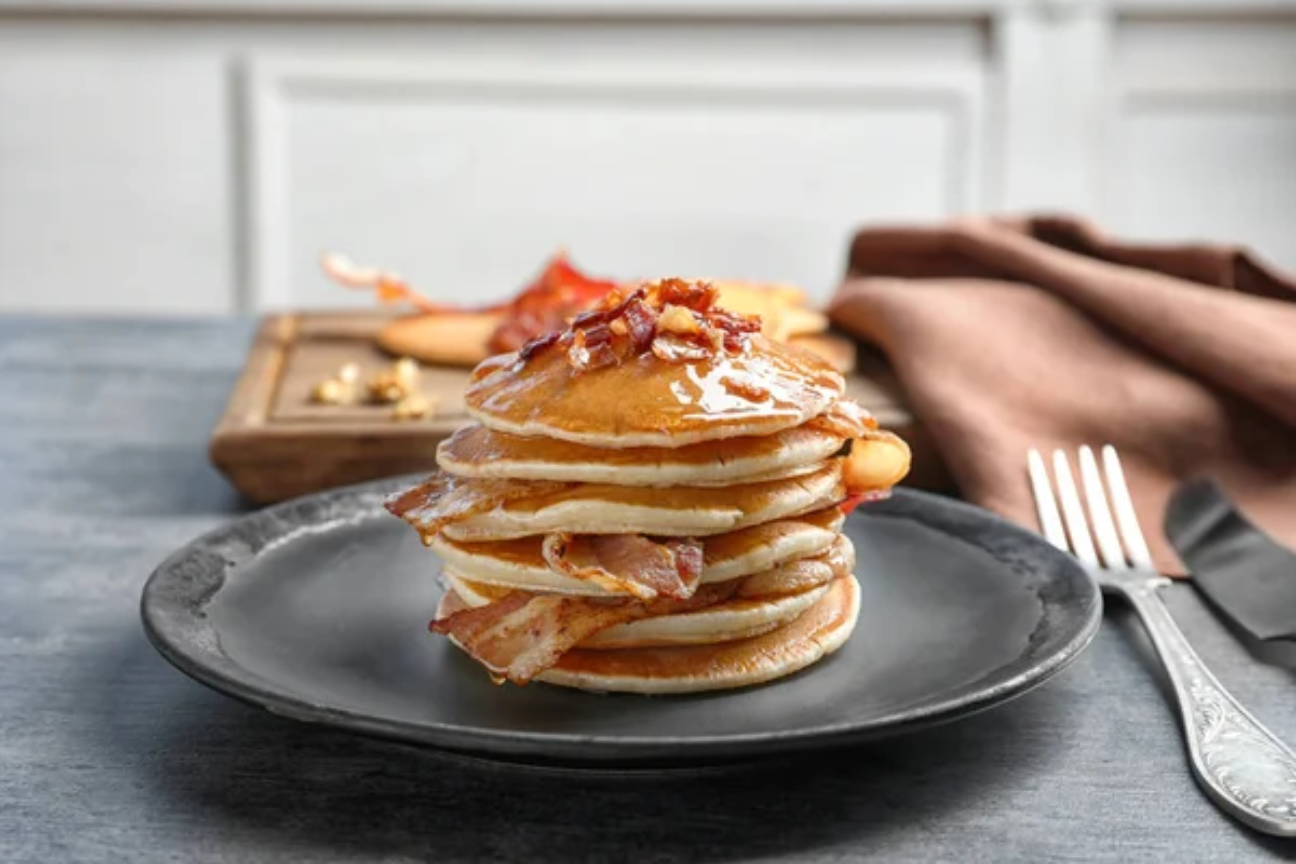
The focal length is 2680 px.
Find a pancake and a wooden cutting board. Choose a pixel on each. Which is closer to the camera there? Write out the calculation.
Pancake: pixel (716, 556), depth ≈ 71.2 cm
Wooden cutting board: pixel (372, 435), depth ≈ 95.7 cm
Depths: 71.2 < 95.7
Closer to the camera: pancake
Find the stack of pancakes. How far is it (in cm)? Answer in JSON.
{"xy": [651, 502], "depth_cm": 70.0}
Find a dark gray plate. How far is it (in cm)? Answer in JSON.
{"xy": [402, 681], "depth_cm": 71.3}
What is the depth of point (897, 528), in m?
0.841
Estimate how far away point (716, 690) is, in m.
0.708
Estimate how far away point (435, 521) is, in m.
0.719
